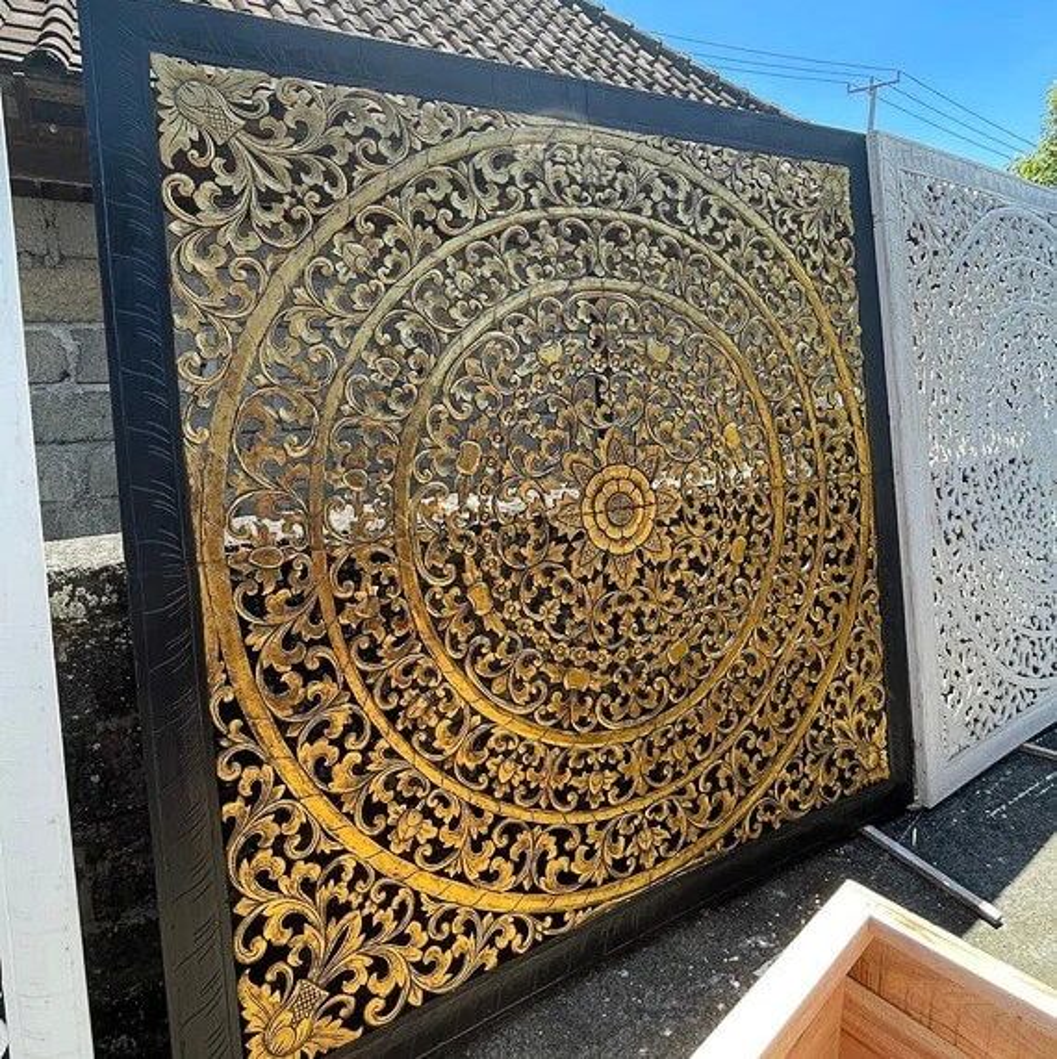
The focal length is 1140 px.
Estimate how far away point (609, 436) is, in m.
2.553
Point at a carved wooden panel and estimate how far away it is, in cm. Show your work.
Pixel: (972, 449)
Endpoints: (955, 160), (983, 766)
Span in pixels = sqrt((983 - 955)**2 + (766 - 160)**2) = 607 px
Physical span ~ 177.3 cm
Depth = focal length * physical span / span in pixels = 1140 * 177.3 / 607 = 333.0 cm
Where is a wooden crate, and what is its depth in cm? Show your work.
Pixel: (887, 995)
Endpoints: (746, 995), (1054, 998)
Span in pixels = sqrt((1054 - 746)**2 + (998 - 995)**2) = 308 px
Physical span ~ 49.4 cm
Depth = focal length * physical span / span in pixels = 1140 * 49.4 / 308 = 182.8 cm
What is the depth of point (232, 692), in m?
2.142
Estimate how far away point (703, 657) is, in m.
2.712
